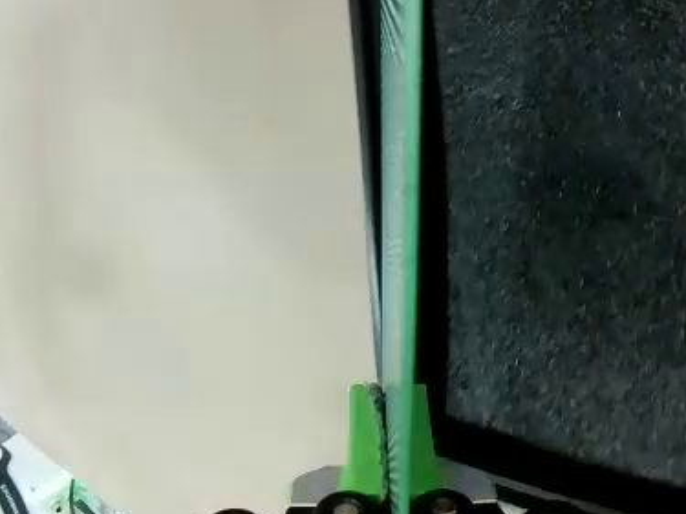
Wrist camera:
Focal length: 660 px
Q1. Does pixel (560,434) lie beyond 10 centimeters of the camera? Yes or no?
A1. yes

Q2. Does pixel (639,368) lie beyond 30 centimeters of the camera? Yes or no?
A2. no

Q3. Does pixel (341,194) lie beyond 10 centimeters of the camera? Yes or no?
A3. yes

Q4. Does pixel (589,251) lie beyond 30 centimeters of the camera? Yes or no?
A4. no

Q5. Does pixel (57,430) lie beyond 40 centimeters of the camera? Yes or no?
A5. yes

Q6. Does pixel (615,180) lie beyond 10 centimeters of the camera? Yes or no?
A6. yes

